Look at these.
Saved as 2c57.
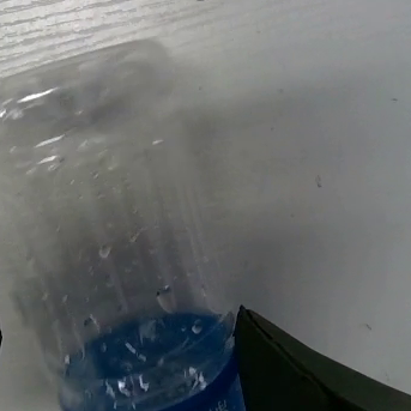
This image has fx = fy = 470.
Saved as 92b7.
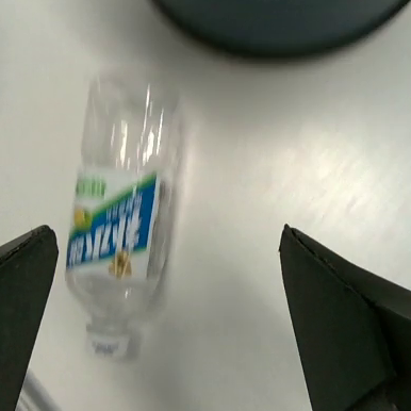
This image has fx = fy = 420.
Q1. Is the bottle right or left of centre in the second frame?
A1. Left.

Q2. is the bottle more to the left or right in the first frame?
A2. Left.

